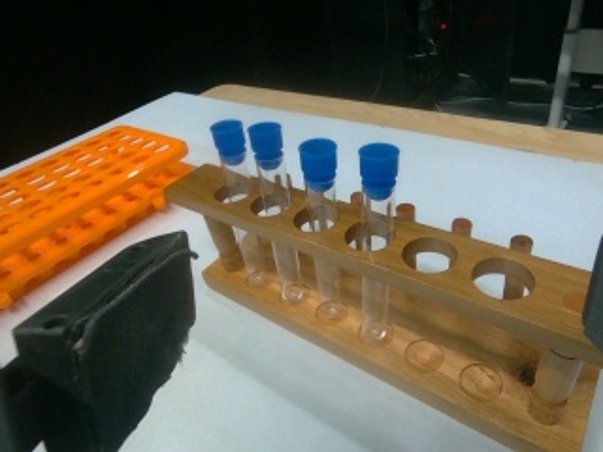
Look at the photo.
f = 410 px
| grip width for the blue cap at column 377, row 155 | 14mm |
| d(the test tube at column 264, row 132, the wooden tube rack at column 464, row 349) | 149mm |
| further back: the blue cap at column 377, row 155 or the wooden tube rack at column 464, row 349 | the wooden tube rack |
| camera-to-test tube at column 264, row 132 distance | 192mm |
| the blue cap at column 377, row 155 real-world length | 22mm |
